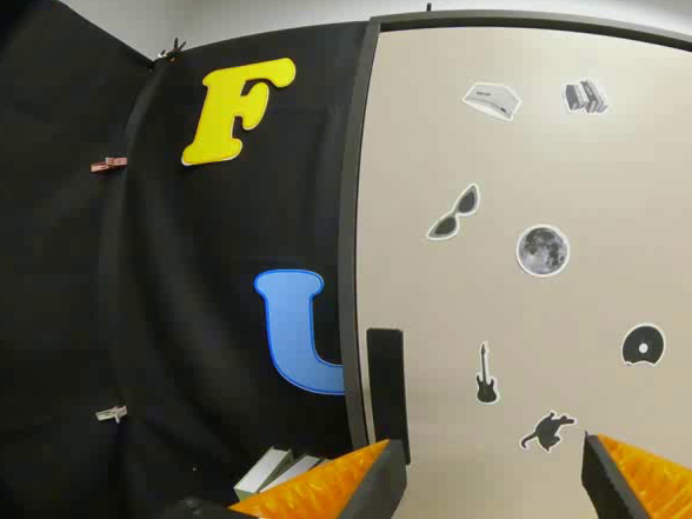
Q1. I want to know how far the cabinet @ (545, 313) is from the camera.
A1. ~27.8cm

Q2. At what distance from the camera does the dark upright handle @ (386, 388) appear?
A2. ~32.0cm

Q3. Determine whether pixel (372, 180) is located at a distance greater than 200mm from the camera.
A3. yes

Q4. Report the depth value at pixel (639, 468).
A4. ~7.8cm

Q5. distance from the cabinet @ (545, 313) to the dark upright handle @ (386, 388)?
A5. ~15.7cm

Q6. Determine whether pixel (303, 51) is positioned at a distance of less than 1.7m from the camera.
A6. yes

